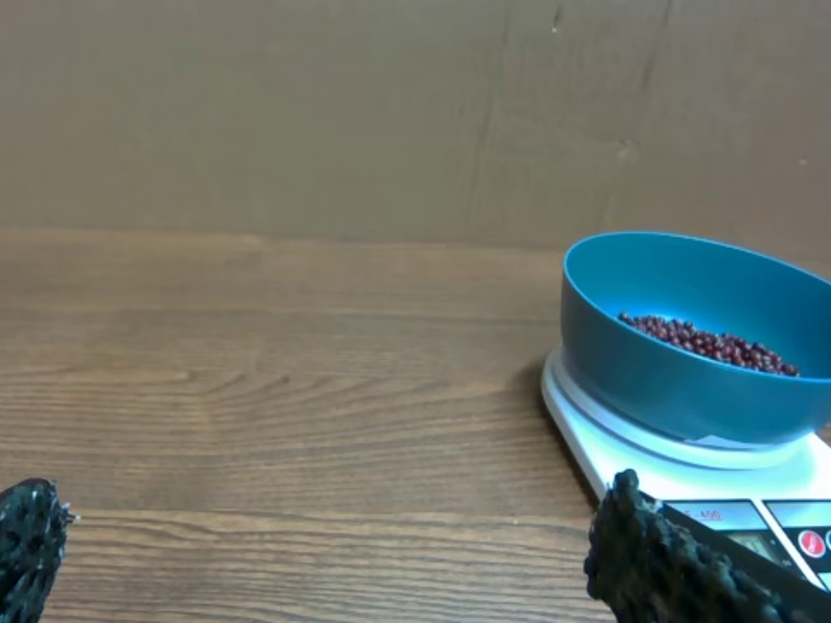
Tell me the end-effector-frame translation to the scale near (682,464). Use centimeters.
19.1cm right; 13.9cm down; 17.0cm forward.
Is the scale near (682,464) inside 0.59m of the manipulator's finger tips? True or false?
True.
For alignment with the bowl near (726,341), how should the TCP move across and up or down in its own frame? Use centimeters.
25.8cm right; 10.8cm down.
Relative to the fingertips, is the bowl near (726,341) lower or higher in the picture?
Higher.
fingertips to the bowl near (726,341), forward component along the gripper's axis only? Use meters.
0.255m.
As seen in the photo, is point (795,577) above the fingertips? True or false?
False.
